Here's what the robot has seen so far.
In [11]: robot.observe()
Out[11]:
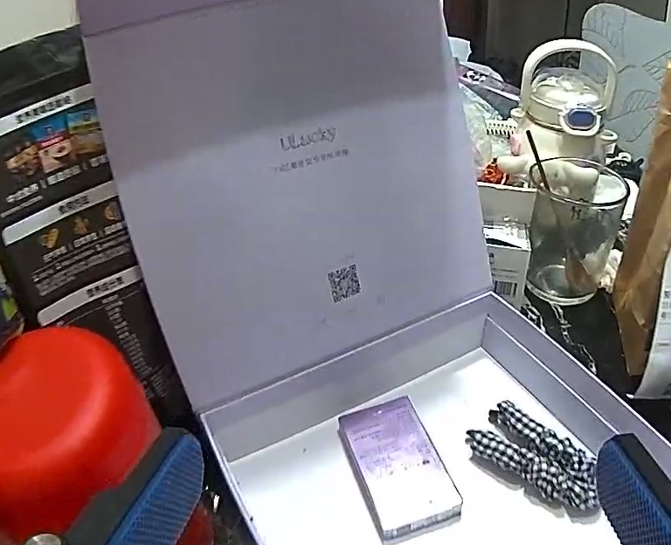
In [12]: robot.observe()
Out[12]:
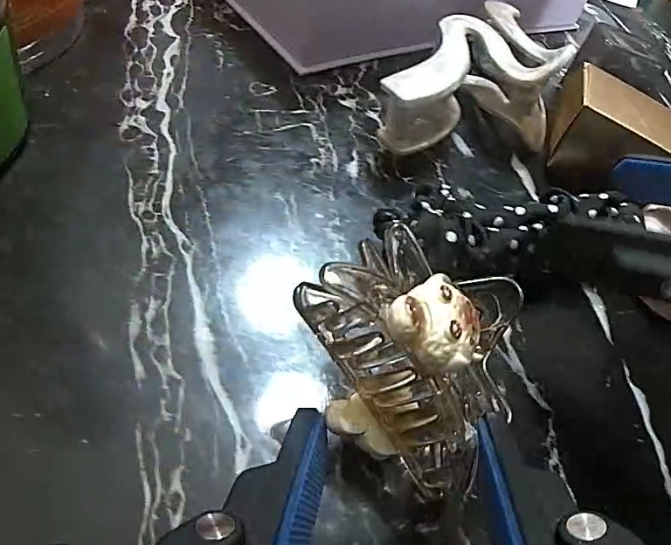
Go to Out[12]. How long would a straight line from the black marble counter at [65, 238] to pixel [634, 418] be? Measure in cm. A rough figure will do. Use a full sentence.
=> Measured in 3D, the distance from the black marble counter at [65, 238] to pixel [634, 418] is 20 cm.
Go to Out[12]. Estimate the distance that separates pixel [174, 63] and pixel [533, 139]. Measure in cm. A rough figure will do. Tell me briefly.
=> The estimated distance from pixel [533, 139] to pixel [174, 63] is 16 cm.
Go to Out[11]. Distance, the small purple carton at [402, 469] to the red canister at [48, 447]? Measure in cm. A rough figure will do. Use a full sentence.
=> The vector from the small purple carton at [402, 469] to the red canister at [48, 447] has a length of 21 cm.
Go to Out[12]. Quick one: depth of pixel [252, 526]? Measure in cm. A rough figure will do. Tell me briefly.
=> The camera sees pixel [252, 526] at a depth of 8 cm.
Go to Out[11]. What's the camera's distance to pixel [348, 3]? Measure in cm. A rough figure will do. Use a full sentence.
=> Seen from the camera, pixel [348, 3] lies at a depth of 29 cm.
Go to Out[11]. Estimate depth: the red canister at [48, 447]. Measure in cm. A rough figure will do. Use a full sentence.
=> The distance from the camera to the red canister at [48, 447] is 18 cm.
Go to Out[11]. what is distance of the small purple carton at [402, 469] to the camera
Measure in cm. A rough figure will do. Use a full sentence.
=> The distance between the lens and the small purple carton at [402, 469] is 31 cm.
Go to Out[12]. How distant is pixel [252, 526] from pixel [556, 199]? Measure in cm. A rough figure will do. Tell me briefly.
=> Pixel [556, 199] and pixel [252, 526] are 14 cm apart.
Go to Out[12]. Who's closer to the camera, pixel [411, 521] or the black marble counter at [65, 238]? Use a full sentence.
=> Of pixel [411, 521] and the black marble counter at [65, 238], the one in front from the camera's view is pixel [411, 521].
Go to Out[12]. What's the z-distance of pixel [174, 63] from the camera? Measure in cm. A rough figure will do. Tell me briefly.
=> Pixel [174, 63] has a depth from the camera of 22 cm.
